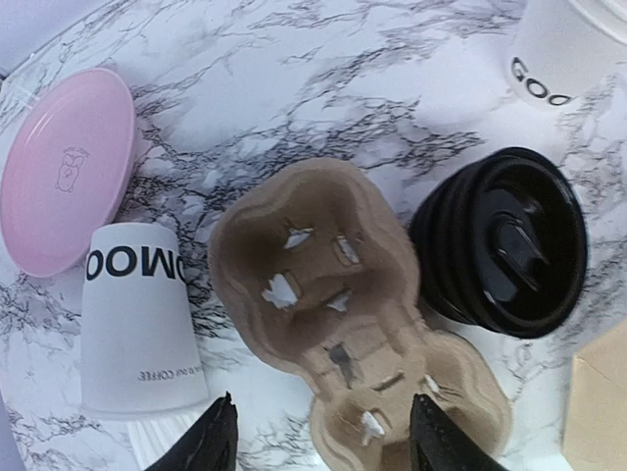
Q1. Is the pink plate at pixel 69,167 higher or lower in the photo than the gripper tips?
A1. Higher.

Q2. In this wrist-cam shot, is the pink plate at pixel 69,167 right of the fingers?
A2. No.

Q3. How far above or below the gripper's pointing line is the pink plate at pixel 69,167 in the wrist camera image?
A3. 49 millimetres up.

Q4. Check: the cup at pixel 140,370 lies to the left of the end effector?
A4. Yes.

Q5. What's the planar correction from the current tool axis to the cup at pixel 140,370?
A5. 95 millimetres left; 35 millimetres down.

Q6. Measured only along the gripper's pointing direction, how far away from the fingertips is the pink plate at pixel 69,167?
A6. 191 millimetres.

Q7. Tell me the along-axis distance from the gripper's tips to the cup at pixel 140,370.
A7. 43 millimetres.

